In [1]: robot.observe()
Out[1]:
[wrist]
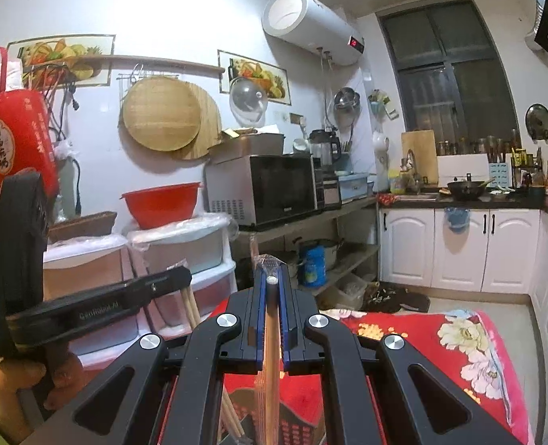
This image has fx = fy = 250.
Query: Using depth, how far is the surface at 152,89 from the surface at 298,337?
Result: 114.0 centimeters
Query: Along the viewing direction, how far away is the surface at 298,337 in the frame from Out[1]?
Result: 7.0 centimeters
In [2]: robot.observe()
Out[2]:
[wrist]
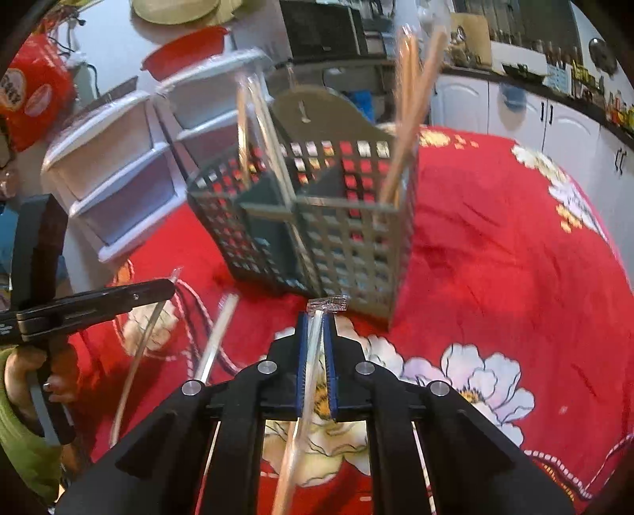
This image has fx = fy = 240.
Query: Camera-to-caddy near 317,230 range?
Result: 14.5 centimeters
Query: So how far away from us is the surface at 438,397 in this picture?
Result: 6.0 centimeters
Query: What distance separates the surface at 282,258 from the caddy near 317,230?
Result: 6.0 centimeters
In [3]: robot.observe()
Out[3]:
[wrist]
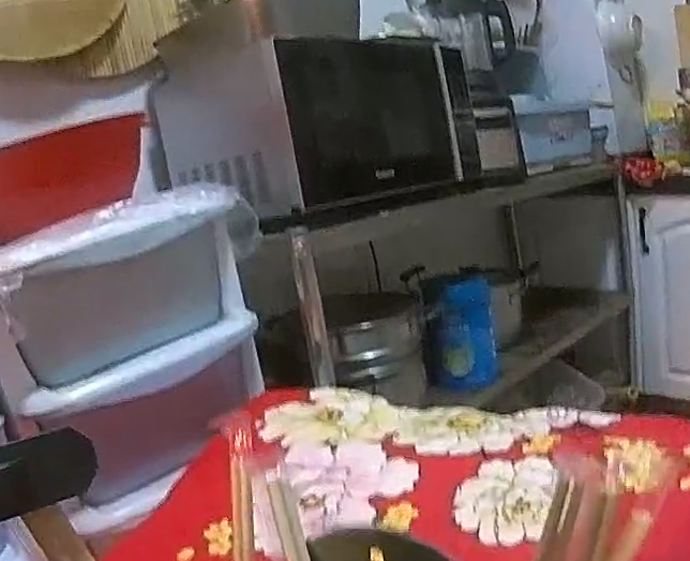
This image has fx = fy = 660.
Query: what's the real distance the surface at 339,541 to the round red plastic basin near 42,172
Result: 61.2 centimeters
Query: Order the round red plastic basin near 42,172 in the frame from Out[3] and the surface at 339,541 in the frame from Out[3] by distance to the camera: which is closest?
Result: the surface at 339,541 in the frame from Out[3]
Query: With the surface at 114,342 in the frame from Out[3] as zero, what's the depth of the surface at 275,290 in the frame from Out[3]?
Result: 33.6 centimeters
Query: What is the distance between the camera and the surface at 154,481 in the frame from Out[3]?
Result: 78.0 centimeters
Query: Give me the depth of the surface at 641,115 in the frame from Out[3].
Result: 206.1 centimeters
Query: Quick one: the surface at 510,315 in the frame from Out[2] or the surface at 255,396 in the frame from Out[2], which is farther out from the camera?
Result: the surface at 510,315 in the frame from Out[2]
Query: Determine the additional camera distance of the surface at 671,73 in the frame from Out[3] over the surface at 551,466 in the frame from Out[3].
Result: 143.4 centimeters
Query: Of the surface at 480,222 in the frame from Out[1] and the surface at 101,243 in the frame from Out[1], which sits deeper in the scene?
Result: the surface at 480,222 in the frame from Out[1]
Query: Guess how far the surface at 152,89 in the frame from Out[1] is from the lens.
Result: 86.4 centimeters
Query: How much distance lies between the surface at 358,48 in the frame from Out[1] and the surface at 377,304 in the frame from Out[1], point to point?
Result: 198.1 centimeters
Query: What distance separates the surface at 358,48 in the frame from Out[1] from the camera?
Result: 153.5 centimeters
